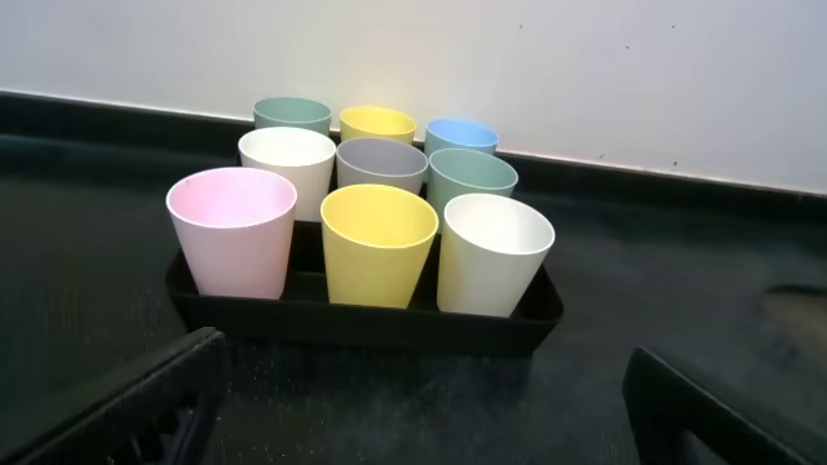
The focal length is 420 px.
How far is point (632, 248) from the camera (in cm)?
47.4
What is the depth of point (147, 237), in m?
0.356
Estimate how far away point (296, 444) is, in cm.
22.4
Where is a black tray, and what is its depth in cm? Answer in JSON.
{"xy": [387, 331], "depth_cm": 27.3}
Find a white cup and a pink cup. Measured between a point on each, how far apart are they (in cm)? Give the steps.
White cup: pixel (498, 253), depth ≈ 25.2 cm
Pink cup: pixel (233, 233), depth ≈ 23.7 cm
Difference across the image ≈ 15.4 cm
Depth difference = 25.2 - 23.7 = 1.5 cm
Distance = √(difference across the image² + depth difference²) = √(15.4² + 1.5²) = 15.5 cm
